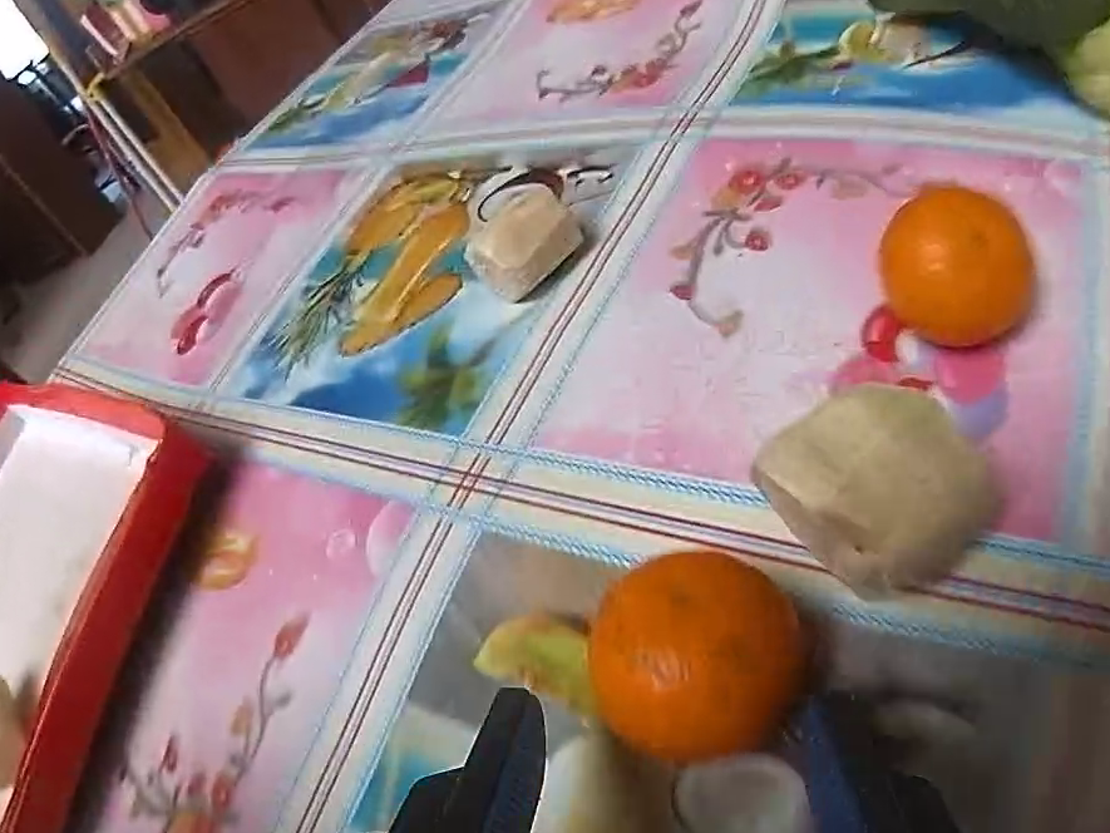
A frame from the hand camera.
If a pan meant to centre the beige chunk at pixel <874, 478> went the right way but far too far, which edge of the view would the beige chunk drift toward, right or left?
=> left
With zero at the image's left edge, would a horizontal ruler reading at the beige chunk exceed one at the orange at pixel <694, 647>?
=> yes
